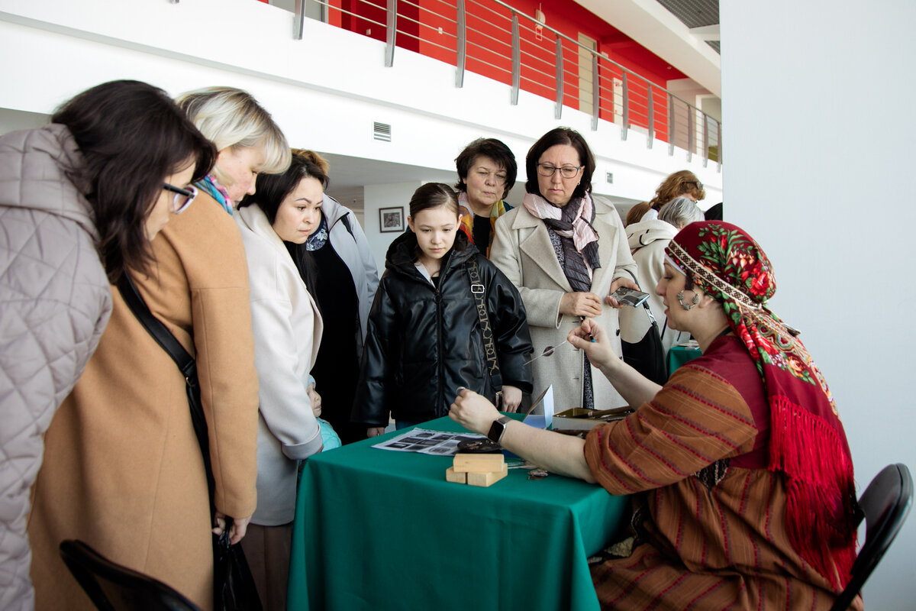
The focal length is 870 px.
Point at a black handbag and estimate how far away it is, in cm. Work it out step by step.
Position in the image: (647, 352)
Edge pixels: (643, 302), (653, 381)
Size in the image = √((653 - 643)² + (381 - 302)²) = 80 px
Real size ≈ 29.6 cm
Depth = focal length · real size / size in the image = 870 · 29.6 / 80 = 321.9 cm
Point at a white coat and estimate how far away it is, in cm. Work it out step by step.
Position in the image: (279, 366)
Edge pixels: (255, 205), (285, 523)
Size in the image = √((285 - 255)² + (523 - 205)²) = 319 px
Real size ≈ 78.5 cm
Depth = focal length · real size / size in the image = 870 · 78.5 / 319 = 214.1 cm
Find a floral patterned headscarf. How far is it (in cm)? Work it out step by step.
Position in the image: (786, 394)
Edge pixels: (711, 221), (846, 581)
Size in the image = √((846 - 711)² + (581 - 221)²) = 384 px
Real size ≈ 77.6 cm
Depth = focal length · real size / size in the image = 870 · 77.6 / 384 = 175.8 cm
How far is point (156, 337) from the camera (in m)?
1.715
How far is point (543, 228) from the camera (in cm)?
305.5
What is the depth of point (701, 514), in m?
1.780
